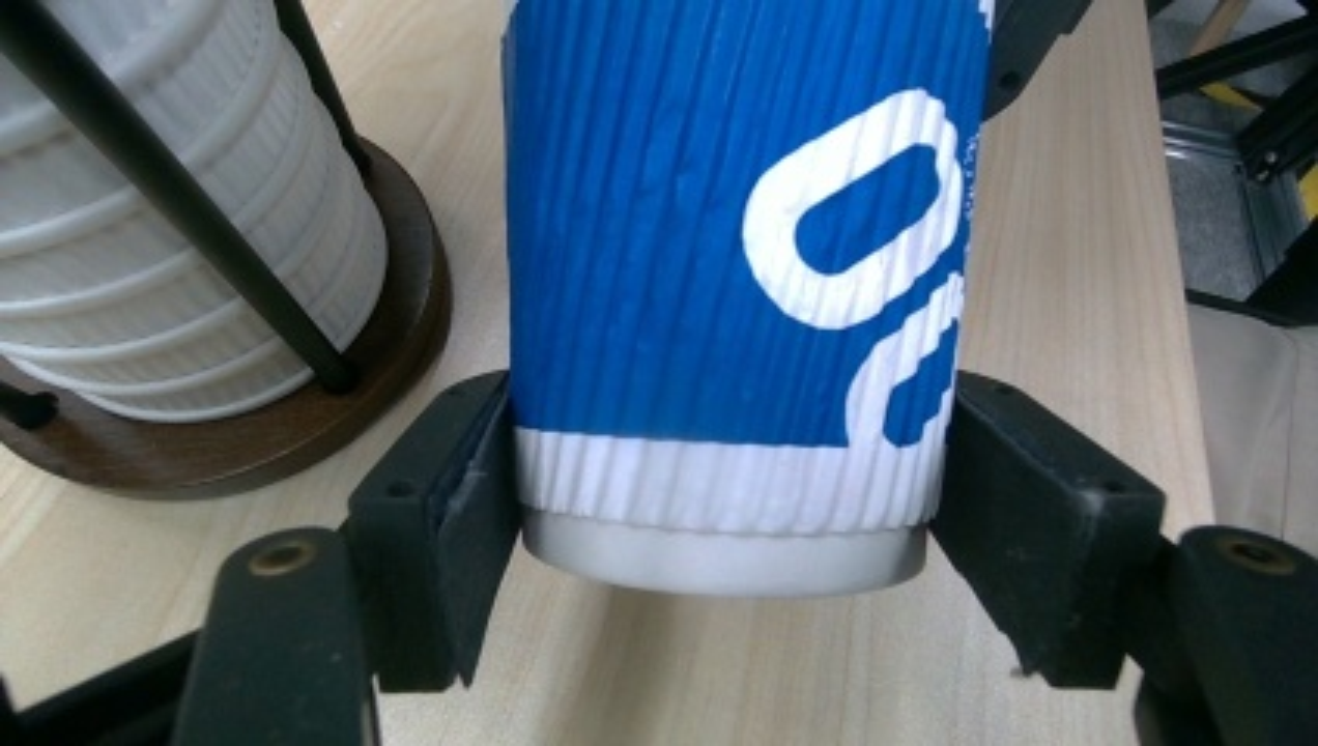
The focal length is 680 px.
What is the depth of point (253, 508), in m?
0.15
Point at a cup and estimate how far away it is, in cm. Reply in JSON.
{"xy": [744, 132], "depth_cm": 6.0}
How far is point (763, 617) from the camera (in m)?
0.15
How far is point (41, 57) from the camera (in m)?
0.07
